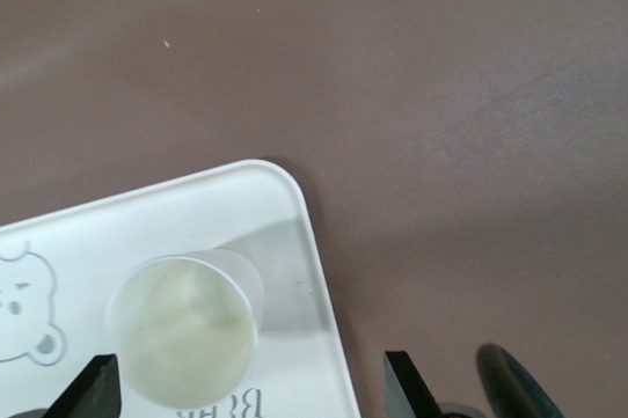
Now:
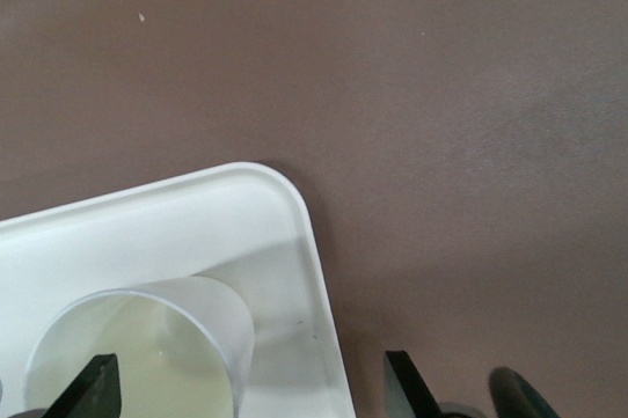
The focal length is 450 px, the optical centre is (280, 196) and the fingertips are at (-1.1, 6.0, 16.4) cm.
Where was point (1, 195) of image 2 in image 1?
[57, 189]
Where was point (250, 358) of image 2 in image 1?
[262, 309]
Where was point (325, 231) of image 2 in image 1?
[317, 211]
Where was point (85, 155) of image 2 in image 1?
[124, 157]
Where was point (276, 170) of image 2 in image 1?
[277, 165]
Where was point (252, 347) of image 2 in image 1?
[262, 303]
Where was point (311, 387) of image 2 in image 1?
[308, 331]
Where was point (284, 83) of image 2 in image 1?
[282, 95]
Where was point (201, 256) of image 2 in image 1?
[219, 233]
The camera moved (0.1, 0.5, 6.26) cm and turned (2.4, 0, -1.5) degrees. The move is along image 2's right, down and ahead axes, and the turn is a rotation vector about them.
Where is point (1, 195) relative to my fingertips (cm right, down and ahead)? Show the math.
Match in image 1: (57, 189)
Lens distortion: small
Corrected for the turn = (57, 189) rotated by (-2.4, 0, 1.5) degrees = (57, 202)
Shift in x = 57 - 1 = 56 px
Pixels from centre = 57 - 280 = -223 px
Depth = (focal length × move right - pixels from centre × move ahead) / shift = (450 × 0.1 - (-223) × 6.26) / 56 = (45 - (-1395.98)) / 56 = 1440.98 / 56 = 25.7 cm
Right of the camera ≈ -16.1 cm
Down from the camera ≈ -0.1 cm
Offset = (right, down, depth) - fingertips = (-16.1, -0.1, 25.7) - (-1.1, 6.0, 16.4) = (-15.0, -6.1, 9.3) cm
Is that point where the fingertips would close? no
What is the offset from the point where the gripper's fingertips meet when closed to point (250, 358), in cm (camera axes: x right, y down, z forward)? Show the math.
Match in image 1: (262, 309)
Lens distortion: small
Corrected for the turn = (262, 309) rotated by (-2.4, 0, 1.5) degrees = (259, 329)
Shift in y = 329 - 358 = -29 px
Pixels from centre = 329 - 196 = 133 px
Depth = (focal length × move down - pixels from centre × move ahead) / shift = (450 × 0.5 - 133 × 6.26) / (-29) = (225 - 832.58) / (-29) = -607.58 / (-29) = 21.0 cm
Right of the camera = (x - centre x) × depth / focal length = (250 - 280) × 21.0 / 450 = -1.4 cm
Down from the camera = (y - centre y) × depth / focal length = (358 - 196) × 21.0 / 450 = 7.6 cm
Offset = (right, down, depth) - fingertips = (-1.4, 7.6, 21.0) - (-1.1, 6.0, 16.4) = (-0.3, 1.6, 4.6) cm
Is that point where the fingertips would close? no
